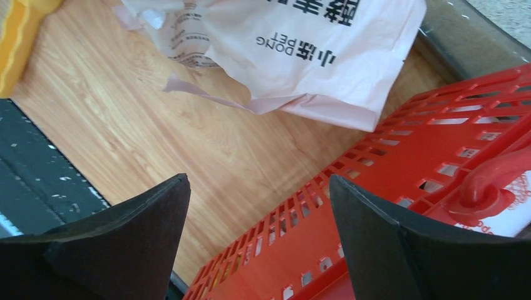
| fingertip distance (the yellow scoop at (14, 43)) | 35.4 centimetres |
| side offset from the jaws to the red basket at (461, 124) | right 14.8 centimetres |
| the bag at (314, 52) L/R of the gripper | right |
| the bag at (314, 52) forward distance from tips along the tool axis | 11.4 centimetres |
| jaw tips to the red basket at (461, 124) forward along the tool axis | 5.4 centimetres |
